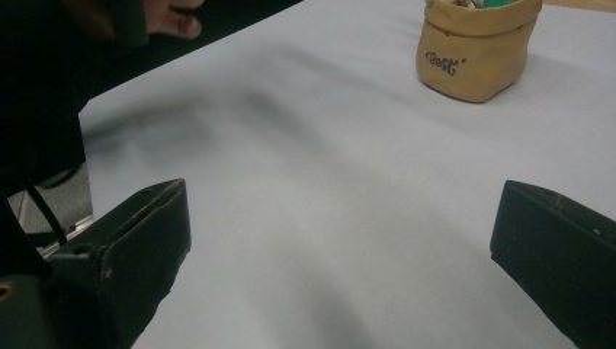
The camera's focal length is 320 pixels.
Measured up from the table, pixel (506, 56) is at 3.8 cm.
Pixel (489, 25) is 6.5 cm above the table.
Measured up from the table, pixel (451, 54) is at 4.2 cm.
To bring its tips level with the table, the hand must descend 8.8 cm.
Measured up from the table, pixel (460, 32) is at 5.9 cm.
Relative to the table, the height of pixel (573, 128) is 0.0 cm.
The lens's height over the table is 17.3 cm.
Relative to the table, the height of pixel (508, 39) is 5.1 cm.
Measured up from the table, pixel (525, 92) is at 0.0 cm.
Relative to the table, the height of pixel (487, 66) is 3.4 cm.
